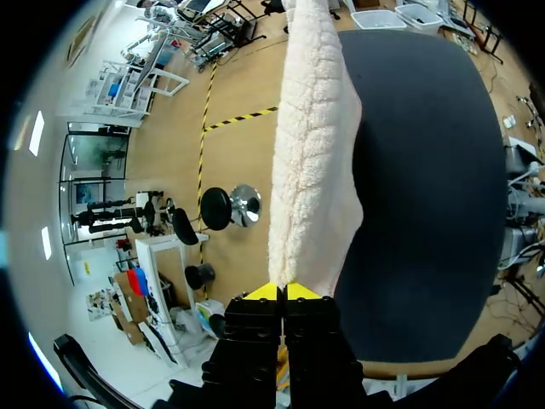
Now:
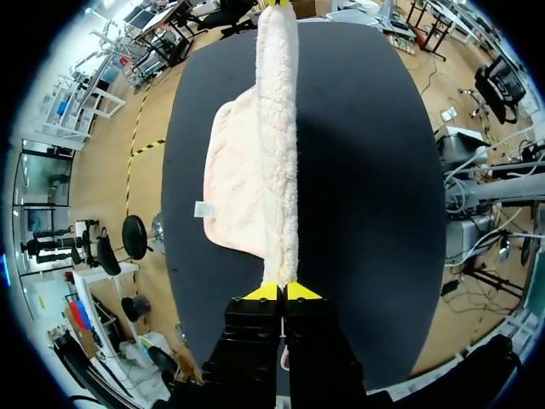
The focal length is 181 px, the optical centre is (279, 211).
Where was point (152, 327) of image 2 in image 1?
[212, 295]
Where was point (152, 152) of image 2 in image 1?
[230, 128]
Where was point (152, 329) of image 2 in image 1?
[211, 297]
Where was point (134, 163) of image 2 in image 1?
[208, 138]
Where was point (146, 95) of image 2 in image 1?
[214, 73]
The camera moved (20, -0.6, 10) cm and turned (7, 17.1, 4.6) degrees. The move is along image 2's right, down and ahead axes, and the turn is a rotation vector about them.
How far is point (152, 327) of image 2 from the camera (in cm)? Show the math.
Same point in image 1: (212, 295)
Lens distortion: too large to triangulate
Depth: about 123.7 cm
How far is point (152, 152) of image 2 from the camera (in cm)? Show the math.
Same point in image 1: (230, 128)
Lens distortion: too large to triangulate
Depth: about 124.8 cm
